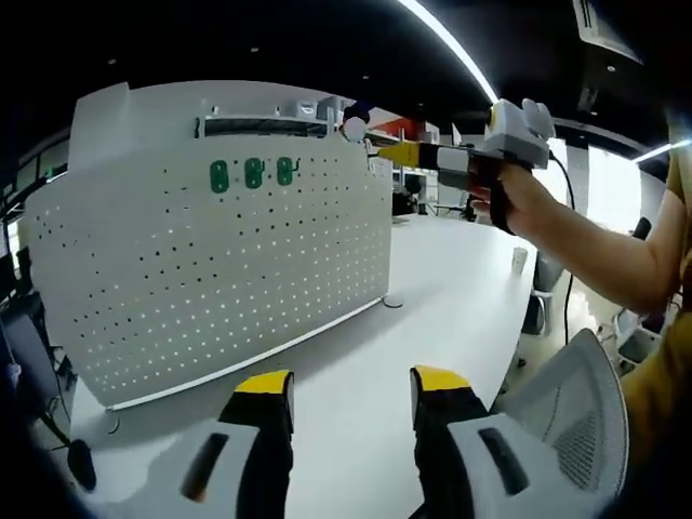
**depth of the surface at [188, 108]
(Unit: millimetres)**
Roughly 1671 mm from the viewpoint.

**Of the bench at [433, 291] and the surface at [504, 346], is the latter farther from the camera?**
no

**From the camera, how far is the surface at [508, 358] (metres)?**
It's about 0.341 m away.

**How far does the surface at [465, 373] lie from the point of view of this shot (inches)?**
The surface at [465, 373] sits about 12.9 in away.

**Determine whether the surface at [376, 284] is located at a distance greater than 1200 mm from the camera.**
no

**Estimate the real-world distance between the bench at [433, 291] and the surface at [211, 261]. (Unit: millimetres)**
Straight line: 560 mm.

